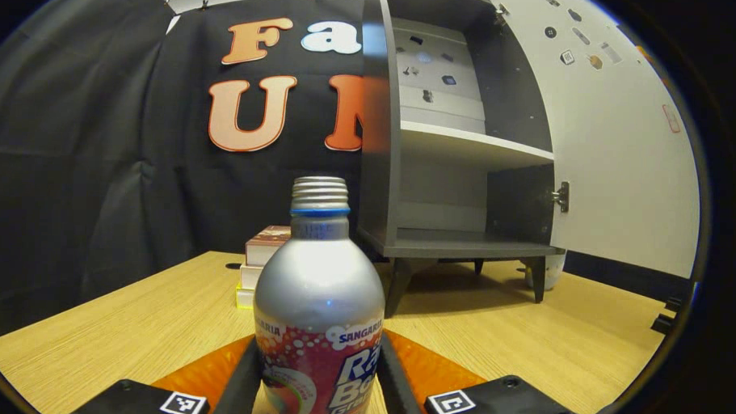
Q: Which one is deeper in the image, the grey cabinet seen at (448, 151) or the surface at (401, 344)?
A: The grey cabinet seen at (448, 151)
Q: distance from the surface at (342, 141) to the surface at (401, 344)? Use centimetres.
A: 72 centimetres
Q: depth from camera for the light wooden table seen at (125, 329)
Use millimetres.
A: 183 millimetres
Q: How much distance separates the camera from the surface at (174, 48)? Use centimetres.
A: 62 centimetres
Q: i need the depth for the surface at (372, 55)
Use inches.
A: 21 inches
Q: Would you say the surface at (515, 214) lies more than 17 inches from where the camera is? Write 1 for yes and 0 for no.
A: 1
